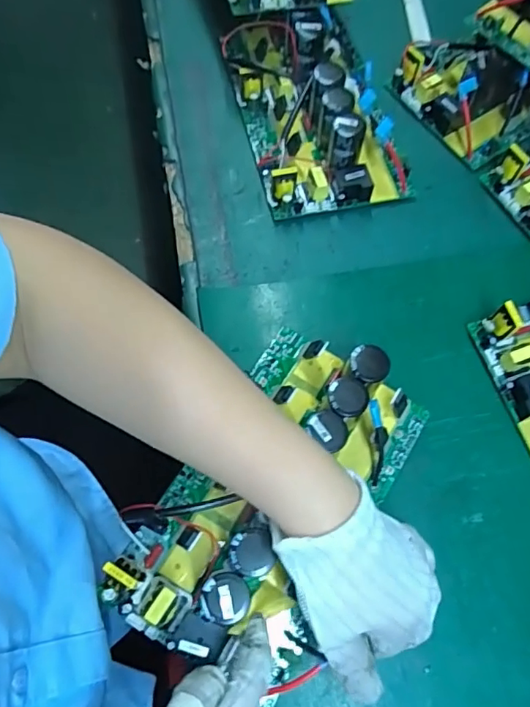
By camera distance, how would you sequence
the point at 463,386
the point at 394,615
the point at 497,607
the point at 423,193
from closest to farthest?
the point at 394,615 → the point at 497,607 → the point at 463,386 → the point at 423,193

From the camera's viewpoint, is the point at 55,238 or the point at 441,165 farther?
the point at 441,165

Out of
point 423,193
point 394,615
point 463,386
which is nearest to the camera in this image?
point 394,615

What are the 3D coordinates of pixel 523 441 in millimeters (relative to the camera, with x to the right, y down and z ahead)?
(208, 71, 408)

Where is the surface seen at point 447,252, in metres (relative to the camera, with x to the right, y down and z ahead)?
(0.171, -0.091, 0.489)

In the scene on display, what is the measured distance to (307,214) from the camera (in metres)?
0.498

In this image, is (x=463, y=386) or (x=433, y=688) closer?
(x=433, y=688)

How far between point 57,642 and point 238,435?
0.158 m

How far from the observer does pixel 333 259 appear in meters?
0.480

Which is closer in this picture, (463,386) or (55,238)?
(55,238)

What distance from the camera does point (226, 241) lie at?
0.489 meters

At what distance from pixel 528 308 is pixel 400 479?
190 millimetres

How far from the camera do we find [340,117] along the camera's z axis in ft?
1.558

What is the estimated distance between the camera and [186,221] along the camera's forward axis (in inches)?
19.61

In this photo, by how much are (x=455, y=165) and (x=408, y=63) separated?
11.3cm

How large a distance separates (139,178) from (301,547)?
171.1 cm

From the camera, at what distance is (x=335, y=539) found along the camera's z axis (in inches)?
10.74

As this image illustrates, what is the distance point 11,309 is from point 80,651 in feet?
0.663

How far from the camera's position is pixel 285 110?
525 mm

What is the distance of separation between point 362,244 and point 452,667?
347mm

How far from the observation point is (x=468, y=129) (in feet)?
1.782

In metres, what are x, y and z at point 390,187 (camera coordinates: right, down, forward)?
(0.124, -0.157, 0.518)

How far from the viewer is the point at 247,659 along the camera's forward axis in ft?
0.914
